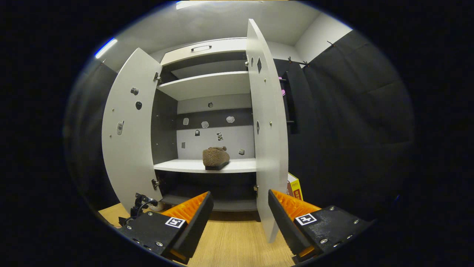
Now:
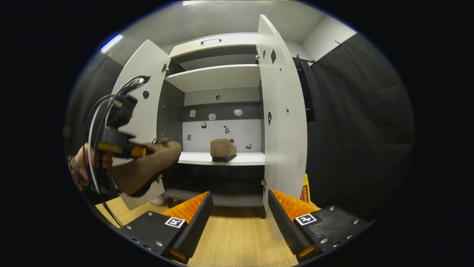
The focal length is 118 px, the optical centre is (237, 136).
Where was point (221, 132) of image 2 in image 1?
[214, 140]
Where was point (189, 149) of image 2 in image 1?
[184, 156]
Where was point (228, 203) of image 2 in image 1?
[223, 209]
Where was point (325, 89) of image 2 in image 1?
[318, 92]
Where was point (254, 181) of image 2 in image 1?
[248, 186]
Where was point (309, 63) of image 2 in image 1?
[301, 66]
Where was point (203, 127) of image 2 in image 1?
[196, 135]
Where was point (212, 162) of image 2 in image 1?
[205, 170]
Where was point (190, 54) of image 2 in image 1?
[181, 62]
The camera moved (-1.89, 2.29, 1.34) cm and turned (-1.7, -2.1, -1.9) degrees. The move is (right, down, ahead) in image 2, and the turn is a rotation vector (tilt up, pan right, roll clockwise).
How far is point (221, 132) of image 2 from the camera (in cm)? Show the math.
In image 1: (214, 140)
Lens distortion: small
Corrected for the turn = (214, 140) rotated by (1.7, 2.1, 1.9) degrees = (218, 136)
Parallax in y = 136 − 132 = 4 px, too small to triangulate
Depth by eye ≈ 72.2 cm
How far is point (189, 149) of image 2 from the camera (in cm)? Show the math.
In image 1: (184, 156)
Lens distortion: too large to triangulate
Depth by eye ≈ 73.4 cm
